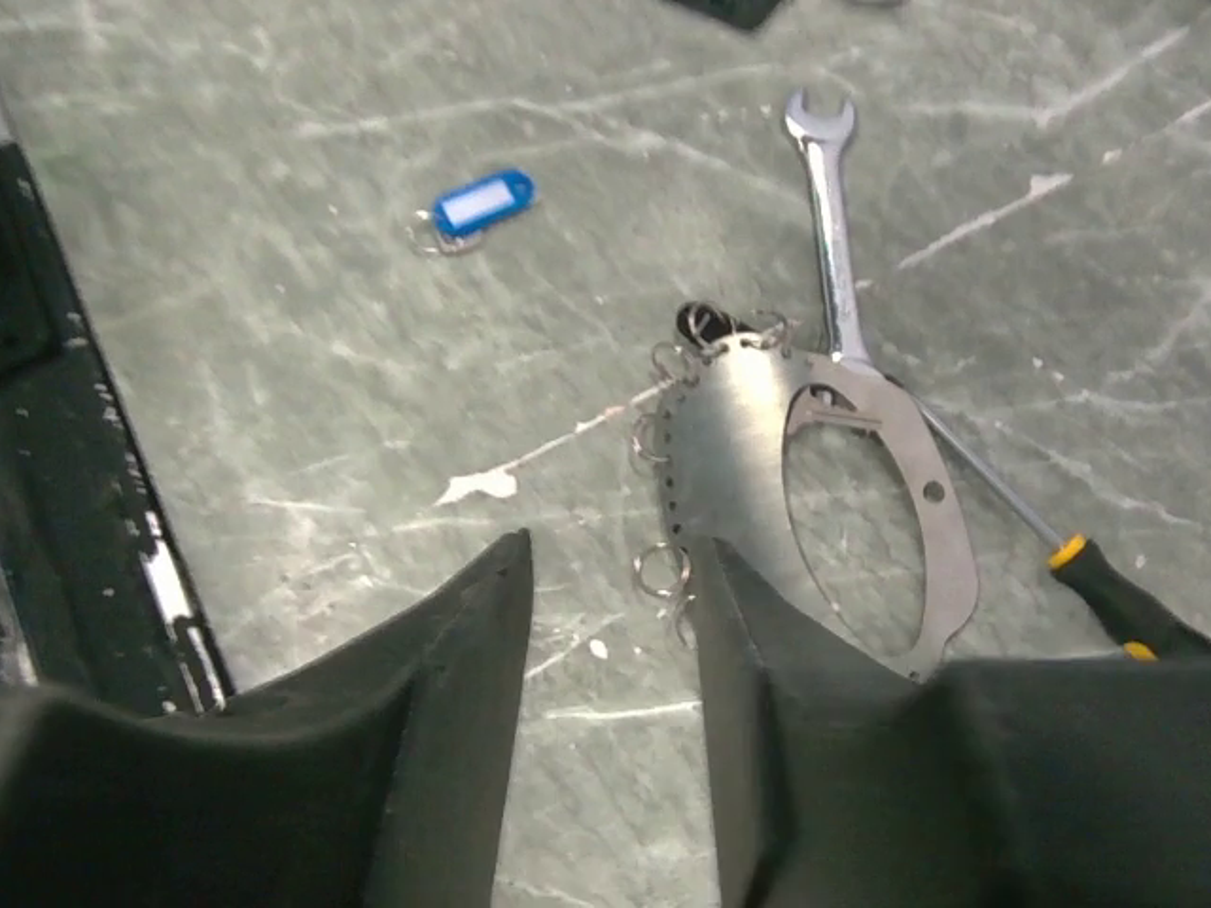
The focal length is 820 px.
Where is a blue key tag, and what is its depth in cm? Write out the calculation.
Position in the image: (489, 199)
Endpoints: (417, 241), (534, 183)
Apparent size = √((534 − 417)² + (241 − 183)²) = 131 px
Real size ≈ 6.0 cm
Depth = focal length × real size ÷ apparent size = 820 × 6.0 ÷ 131 = 37.6 cm
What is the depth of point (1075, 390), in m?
0.358
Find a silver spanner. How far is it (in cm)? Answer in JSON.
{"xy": [818, 133], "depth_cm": 38.6}
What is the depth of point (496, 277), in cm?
37.0
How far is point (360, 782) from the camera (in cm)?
6.1
